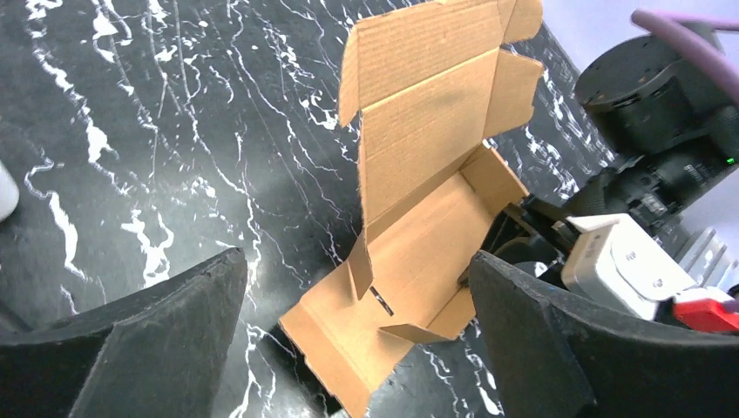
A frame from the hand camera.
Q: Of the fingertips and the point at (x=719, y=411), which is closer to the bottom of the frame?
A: The point at (x=719, y=411)
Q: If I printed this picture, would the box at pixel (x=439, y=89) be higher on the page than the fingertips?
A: Yes
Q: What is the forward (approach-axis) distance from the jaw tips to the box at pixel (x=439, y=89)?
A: 15.7 cm
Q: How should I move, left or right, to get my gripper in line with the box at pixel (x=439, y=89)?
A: Right
